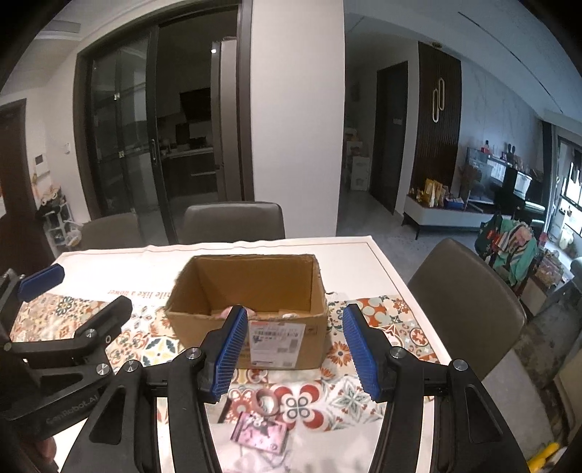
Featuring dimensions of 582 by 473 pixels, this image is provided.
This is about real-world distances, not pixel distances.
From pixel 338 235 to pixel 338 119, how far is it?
1.239m

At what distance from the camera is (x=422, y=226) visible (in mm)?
2294

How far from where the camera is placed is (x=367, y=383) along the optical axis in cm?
7.7

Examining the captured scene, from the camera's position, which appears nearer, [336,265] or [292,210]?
[336,265]

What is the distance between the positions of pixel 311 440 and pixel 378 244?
2057 millimetres

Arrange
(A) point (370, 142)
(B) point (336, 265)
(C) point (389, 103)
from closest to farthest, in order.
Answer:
(B) point (336, 265) < (C) point (389, 103) < (A) point (370, 142)

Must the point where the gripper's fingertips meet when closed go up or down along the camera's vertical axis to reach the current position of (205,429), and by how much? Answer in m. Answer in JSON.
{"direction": "down", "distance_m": 0.019}

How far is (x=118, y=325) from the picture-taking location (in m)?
0.102

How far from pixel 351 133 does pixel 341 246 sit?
3523 millimetres

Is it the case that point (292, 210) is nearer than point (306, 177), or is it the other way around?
point (306, 177)

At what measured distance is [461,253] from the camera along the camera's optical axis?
457 mm

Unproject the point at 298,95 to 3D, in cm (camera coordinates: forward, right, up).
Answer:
(113.1, 2.7, 94.5)

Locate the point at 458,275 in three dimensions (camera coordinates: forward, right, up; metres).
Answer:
(0.447, 0.408, -0.061)

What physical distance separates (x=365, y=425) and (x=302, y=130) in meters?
1.432

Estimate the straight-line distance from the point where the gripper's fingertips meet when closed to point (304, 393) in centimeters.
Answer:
27.4

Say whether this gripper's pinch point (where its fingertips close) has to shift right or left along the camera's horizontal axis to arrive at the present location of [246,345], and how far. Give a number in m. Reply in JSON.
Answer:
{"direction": "left", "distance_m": 0.071}

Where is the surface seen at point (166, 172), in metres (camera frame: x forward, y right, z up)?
(2.973, -2.021, 1.239)

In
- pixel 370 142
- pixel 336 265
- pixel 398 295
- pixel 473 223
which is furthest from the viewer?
pixel 370 142

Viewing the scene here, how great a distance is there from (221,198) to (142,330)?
4.810 feet

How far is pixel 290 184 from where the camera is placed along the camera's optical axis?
144.8 centimetres

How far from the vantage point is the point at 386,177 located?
285.9 cm

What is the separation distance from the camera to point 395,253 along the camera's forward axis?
198.5 centimetres

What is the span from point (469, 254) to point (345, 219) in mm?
2162

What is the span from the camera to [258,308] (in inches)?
18.00

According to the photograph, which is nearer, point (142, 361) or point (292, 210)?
point (142, 361)

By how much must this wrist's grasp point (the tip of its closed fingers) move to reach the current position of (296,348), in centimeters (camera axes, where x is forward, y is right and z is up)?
(18.0, 0.2, -10.8)

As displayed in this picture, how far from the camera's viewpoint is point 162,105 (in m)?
2.556
